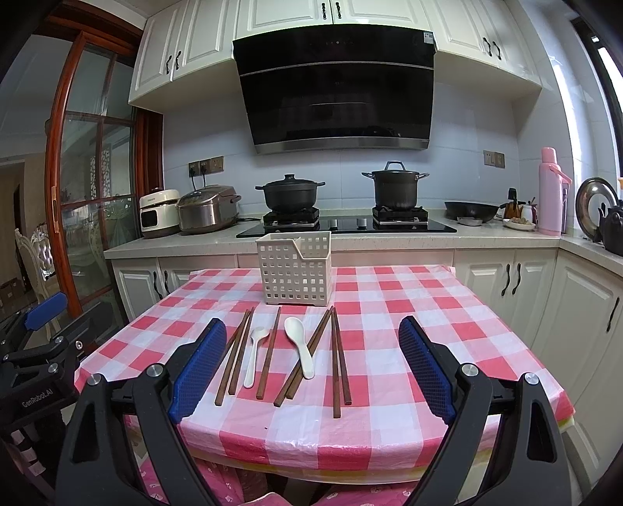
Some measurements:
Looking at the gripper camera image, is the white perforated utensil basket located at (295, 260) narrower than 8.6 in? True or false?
True
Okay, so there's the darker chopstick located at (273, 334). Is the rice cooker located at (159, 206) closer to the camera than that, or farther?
Farther
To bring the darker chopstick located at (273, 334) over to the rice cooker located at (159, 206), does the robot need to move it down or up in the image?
Up
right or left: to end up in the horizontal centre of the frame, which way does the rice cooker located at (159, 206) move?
Right
